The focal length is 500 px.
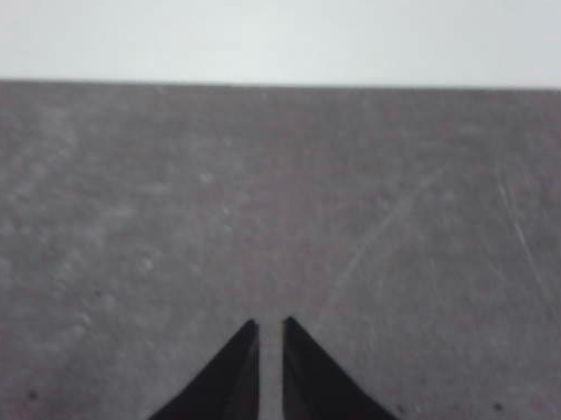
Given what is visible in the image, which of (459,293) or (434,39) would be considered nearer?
(459,293)

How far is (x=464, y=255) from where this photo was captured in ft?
1.276

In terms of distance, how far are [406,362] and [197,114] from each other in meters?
0.420

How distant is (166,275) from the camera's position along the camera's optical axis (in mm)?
352

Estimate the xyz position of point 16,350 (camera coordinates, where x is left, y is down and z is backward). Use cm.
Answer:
(15.5, 8.2, -28.8)

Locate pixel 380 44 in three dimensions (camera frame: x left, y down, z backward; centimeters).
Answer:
(-13.5, -22.5, -68.4)

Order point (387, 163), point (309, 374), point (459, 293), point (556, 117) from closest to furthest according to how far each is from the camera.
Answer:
1. point (309, 374)
2. point (459, 293)
3. point (387, 163)
4. point (556, 117)

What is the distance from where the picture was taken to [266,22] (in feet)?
2.179

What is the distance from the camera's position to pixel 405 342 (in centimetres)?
30.9

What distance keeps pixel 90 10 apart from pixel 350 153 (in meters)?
0.398

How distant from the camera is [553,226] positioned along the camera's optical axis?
43.0cm

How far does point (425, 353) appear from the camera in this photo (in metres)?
0.302

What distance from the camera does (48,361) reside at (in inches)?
11.16

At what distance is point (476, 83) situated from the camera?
0.718 meters

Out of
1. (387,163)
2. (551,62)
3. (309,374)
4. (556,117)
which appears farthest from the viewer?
(551,62)

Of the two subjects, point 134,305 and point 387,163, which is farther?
point 387,163

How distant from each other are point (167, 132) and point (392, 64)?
1.100 feet

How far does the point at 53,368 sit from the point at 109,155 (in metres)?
0.274

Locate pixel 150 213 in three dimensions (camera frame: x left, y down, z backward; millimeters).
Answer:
(110, 3, -419)

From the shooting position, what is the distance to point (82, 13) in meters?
0.653

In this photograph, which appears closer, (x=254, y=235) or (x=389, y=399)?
(x=389, y=399)

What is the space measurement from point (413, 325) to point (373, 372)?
50 millimetres

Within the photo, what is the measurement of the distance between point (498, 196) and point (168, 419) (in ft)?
1.479
